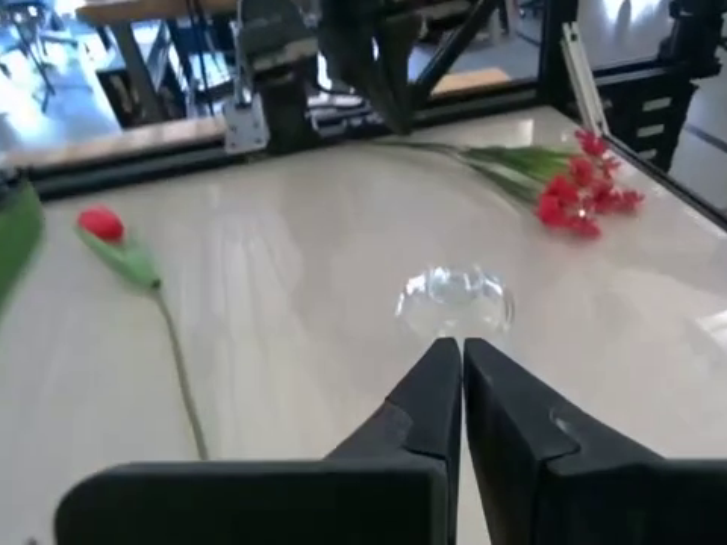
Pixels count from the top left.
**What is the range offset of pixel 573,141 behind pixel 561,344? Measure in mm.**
242mm.

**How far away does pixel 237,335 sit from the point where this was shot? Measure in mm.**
403mm.

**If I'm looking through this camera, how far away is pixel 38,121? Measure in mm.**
3124mm.

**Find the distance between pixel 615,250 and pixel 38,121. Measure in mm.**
3565mm.

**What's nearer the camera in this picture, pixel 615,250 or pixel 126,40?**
Pixel 615,250.

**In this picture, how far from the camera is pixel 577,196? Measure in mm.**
463mm.

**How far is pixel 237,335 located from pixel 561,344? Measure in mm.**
252mm.

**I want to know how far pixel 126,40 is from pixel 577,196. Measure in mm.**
1626mm.

